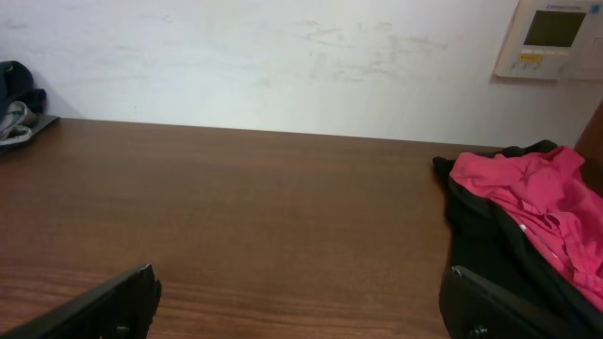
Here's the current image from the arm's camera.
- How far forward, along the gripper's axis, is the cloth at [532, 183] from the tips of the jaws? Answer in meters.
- ~0.272 meters
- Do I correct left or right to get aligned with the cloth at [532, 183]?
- right
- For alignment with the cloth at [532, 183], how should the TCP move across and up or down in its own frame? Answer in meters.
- right by 0.295 meters and down by 0.105 meters
